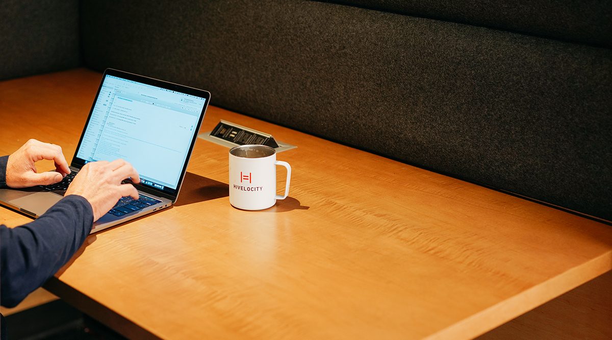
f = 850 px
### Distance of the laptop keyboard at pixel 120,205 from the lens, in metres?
Around 1.496 m

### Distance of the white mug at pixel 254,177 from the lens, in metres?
Around 1.482 m

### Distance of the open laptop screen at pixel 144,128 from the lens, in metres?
Around 1.558 m

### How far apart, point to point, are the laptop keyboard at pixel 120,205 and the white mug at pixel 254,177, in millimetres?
Around 242 mm

